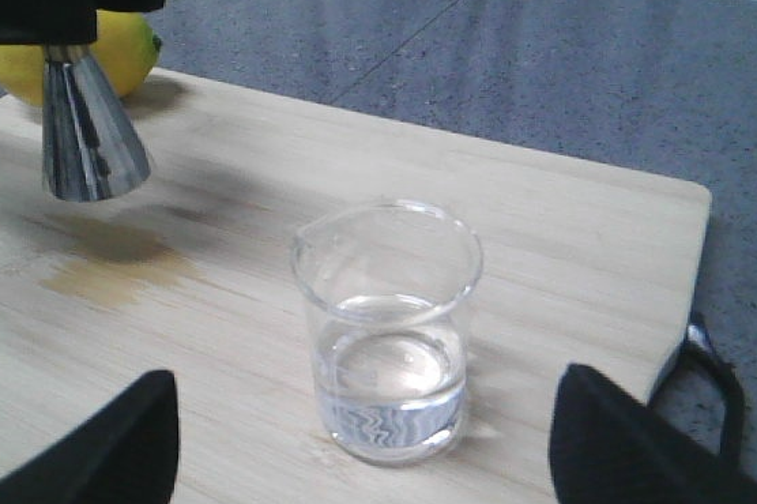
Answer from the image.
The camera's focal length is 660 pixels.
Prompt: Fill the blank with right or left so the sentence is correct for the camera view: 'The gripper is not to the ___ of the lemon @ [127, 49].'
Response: left

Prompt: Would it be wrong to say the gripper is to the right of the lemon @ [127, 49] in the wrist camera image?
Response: no

